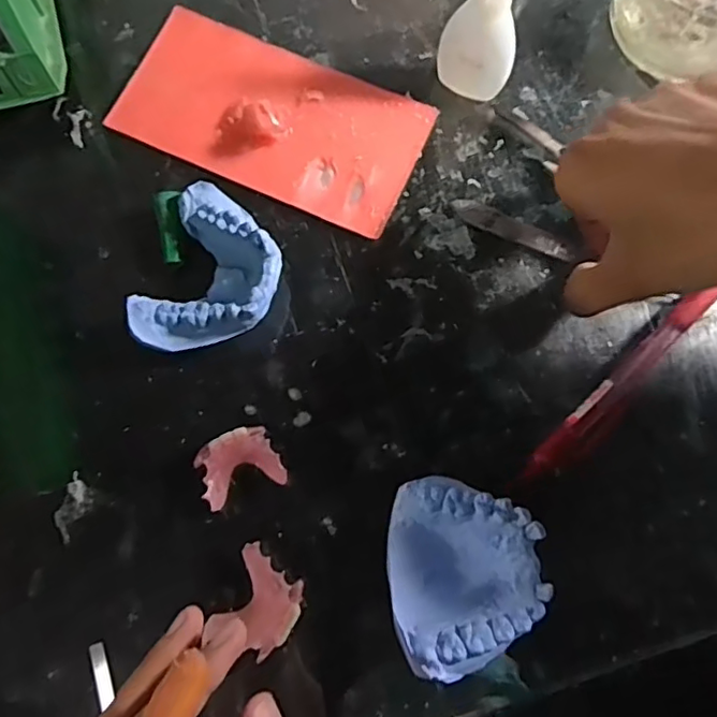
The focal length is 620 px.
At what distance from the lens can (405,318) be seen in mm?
287

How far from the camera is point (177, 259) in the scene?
283 mm

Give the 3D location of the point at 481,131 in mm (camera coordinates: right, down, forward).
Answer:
(61, -113, 310)

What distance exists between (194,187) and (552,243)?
0.543 feet

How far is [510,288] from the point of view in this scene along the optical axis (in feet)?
0.956

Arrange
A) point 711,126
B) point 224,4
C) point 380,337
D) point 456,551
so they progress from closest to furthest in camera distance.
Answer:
point 711,126 → point 456,551 → point 380,337 → point 224,4

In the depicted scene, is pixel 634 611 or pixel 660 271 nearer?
pixel 660 271

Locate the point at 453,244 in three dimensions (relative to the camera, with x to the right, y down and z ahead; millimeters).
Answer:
(45, -54, 295)

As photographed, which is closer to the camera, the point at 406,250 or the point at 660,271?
the point at 660,271

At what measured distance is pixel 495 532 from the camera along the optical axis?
0.242m

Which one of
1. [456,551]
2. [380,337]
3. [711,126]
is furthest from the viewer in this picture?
[380,337]

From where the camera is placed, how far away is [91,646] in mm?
252

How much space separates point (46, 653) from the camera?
253 mm

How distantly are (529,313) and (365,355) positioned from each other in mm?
79

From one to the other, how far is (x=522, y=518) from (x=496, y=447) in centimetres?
4.0

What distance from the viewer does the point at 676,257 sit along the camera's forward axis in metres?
0.213

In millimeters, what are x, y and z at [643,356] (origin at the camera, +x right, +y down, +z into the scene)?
(128, -1, 280)

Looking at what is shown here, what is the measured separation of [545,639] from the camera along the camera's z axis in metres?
0.257

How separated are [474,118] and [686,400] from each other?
0.168 metres

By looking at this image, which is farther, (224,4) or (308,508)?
(224,4)

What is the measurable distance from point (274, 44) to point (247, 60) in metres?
0.017

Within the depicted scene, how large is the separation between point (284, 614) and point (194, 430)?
0.086 meters

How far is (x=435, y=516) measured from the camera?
24.5cm
